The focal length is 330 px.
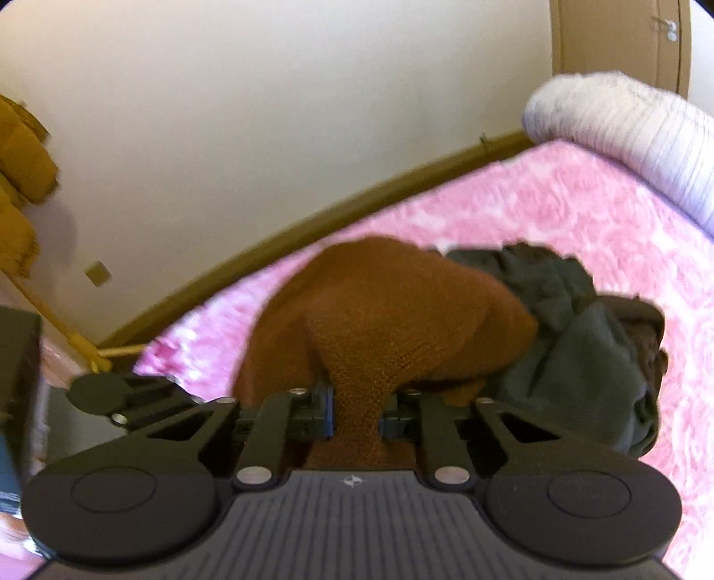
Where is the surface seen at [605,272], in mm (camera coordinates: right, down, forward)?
(326, -42, 342)

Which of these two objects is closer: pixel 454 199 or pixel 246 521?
pixel 246 521

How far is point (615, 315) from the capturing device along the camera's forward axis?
0.21 meters

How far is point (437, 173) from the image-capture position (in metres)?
1.67

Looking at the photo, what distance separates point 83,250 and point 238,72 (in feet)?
2.98

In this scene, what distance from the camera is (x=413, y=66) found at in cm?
120.1

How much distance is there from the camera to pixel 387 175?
155.8 centimetres

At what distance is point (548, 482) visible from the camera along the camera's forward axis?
5.0 centimetres

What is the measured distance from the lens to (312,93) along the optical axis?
110.1 cm

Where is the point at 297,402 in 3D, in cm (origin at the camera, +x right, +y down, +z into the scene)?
(-1.8, 2.9, 9.4)

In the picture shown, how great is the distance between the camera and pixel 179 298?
1335 millimetres

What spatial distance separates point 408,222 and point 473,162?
156.4cm

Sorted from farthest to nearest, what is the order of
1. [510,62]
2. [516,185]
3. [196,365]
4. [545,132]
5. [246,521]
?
[510,62] > [545,132] > [516,185] > [196,365] > [246,521]

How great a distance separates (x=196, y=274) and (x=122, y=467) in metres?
1.47

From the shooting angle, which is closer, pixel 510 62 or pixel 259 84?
pixel 259 84

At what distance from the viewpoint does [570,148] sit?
0.52 meters

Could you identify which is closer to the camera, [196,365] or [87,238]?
[196,365]

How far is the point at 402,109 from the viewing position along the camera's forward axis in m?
1.34

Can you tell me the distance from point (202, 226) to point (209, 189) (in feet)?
0.53

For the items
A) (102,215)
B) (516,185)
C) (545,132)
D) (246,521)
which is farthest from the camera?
(102,215)

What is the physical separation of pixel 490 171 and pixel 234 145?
3.185ft

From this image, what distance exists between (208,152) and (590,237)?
121.1 centimetres

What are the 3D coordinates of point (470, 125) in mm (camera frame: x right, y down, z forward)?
(640, -1012, 1588)
